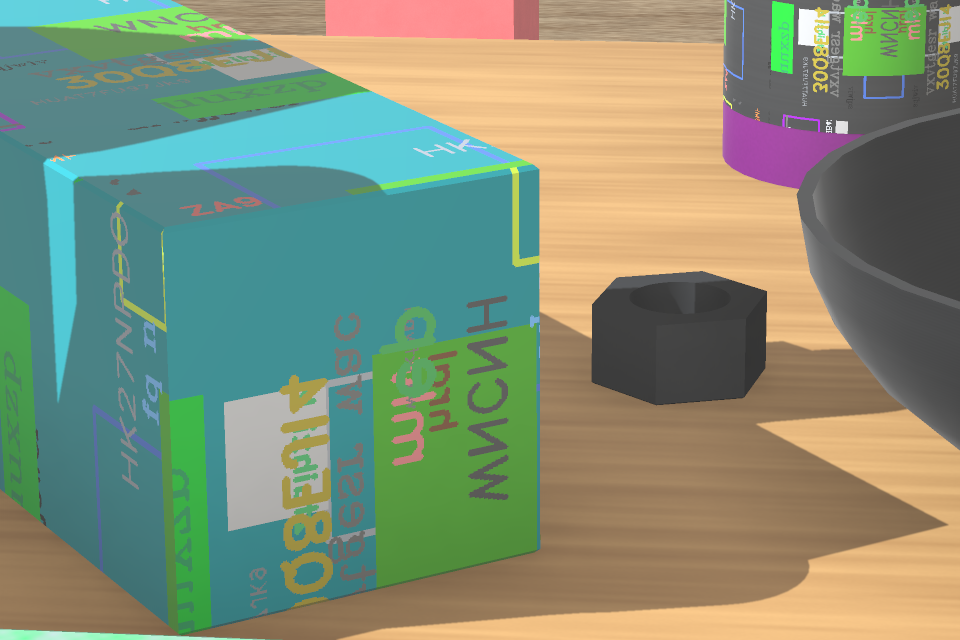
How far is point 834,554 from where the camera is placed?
59.7cm

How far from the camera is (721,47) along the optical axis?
0.949 meters

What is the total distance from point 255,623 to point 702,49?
411 mm

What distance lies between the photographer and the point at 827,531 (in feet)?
1.991

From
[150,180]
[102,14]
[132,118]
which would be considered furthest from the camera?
[102,14]

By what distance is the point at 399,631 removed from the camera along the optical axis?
0.566 meters

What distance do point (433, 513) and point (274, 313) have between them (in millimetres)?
52

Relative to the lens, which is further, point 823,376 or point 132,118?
point 823,376

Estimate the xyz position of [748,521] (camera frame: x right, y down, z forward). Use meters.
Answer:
(0.049, 0.037, 0.612)

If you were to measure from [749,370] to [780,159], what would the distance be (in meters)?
0.149

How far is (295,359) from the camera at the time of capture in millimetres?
561

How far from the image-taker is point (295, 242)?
1.819ft

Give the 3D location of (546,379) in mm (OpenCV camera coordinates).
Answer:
(14, 12, 686)

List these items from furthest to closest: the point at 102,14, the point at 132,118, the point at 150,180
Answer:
the point at 102,14
the point at 132,118
the point at 150,180

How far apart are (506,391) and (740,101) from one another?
25.4cm

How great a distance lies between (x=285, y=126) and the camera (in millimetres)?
600

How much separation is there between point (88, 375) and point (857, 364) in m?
0.185

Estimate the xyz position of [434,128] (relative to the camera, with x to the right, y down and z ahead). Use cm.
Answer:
(-0.8, -3.4, 59.8)

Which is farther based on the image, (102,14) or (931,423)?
(102,14)

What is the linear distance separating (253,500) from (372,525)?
0.081 feet

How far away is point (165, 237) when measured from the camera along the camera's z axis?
1.777 ft

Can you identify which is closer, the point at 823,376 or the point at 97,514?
the point at 97,514

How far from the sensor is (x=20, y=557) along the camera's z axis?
1.963 ft
